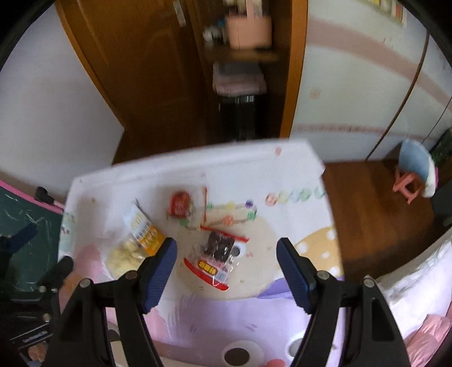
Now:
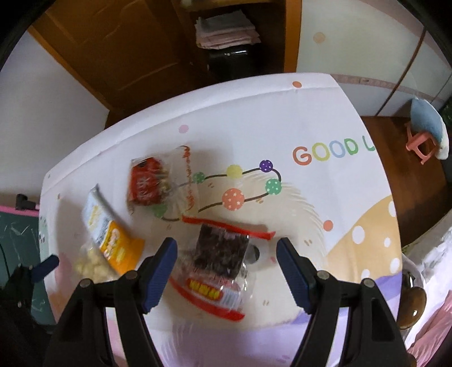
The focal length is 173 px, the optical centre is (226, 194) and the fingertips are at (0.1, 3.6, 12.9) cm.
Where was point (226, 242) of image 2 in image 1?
[222, 242]
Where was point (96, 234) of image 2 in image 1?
[136, 232]
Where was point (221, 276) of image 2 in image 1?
[218, 261]
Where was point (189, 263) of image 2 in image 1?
[201, 252]
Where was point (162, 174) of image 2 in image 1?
[190, 202]
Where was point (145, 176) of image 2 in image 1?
[180, 201]
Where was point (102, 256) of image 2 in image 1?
[140, 246]
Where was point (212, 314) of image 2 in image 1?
[209, 284]
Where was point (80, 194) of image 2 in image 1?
[119, 203]
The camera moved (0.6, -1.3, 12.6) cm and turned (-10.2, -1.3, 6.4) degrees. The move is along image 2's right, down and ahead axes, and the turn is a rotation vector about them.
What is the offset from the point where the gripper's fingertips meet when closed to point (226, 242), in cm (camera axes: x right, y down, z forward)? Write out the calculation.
In image 1: (222, 242)
Lens distortion: small
Without the rotation = (222, 242) rotated by (10.2, 1.3, -6.4) degrees = (230, 210)
Shift in y = 210 - 242 = -32 px
Pixels from centre = 210 - 194 = 16 px
Depth = (focal length · move down - pixels from centre · move ahead) / shift = (173 · (-1.3) - 16 · 12.6) / (-32) = (-224.9 - 201.6) / (-32) = -426.5 / (-32) = 13.3 cm
Right of the camera = (x - centre x) · depth / focal length = (226 - 226) · 13.3 / 173 = 0.0 cm
Down from the camera = (y - centre y) · depth / focal length = (242 - 194) · 13.3 / 173 = 3.7 cm
From the fingertips = (right, down, depth) - fingertips = (0.0, 3.7, 13.3) - (0.1, 3.6, 12.9) = (-0.1, 0.1, 0.4) cm
Would the fingertips close on that exact spot? yes
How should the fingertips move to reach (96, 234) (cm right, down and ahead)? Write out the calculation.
In image 1: (136, 232)
Lens distortion: too large to triangulate
Depth by eye ≈ 15.7 cm
Right of the camera ≈ -15.4 cm
Down from the camera ≈ 4.7 cm
From the fingertips = (right, down, depth) - fingertips = (-15.4, 4.7, 15.7) - (0.1, 3.6, 12.9) = (-15.5, 1.1, 2.8) cm
Would the fingertips close on that exact spot? no
